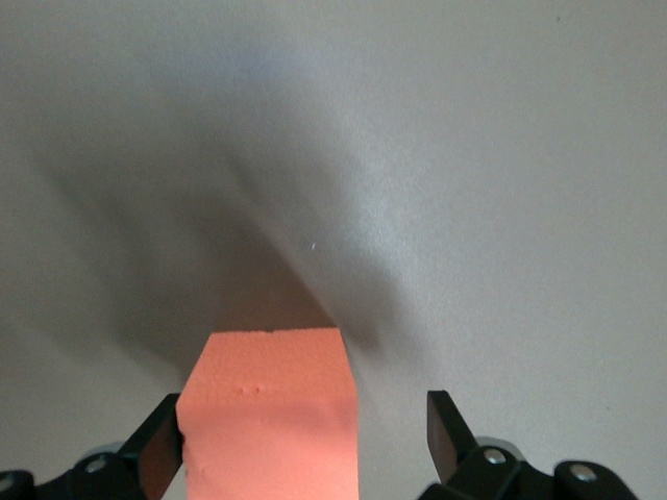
Prompt: Can you tell if the bare table at (469, 156) is closer to the camera than the orange block at (271, 411)? Answer yes or no.
Response: no

Prompt: Can you tell if pixel (338, 392) is closer to the camera than pixel (279, 111)? Answer yes or no.
Response: yes

Prompt: Can you tell if pixel (561, 393) is closer to the camera than pixel (304, 33)? Answer yes or no.
Response: no

Prompt: Estimate how far from the lens pixel (220, 100) is. Use mm. Roughly is fine.
Response: 165 mm

Prompt: Camera-to-pixel (529, 166) range? Use mm. Roughly is fine.
Response: 181 mm

Prompt: the depth at pixel (133, 149)? Use mm. Roughly is fine.
Response: 165 mm

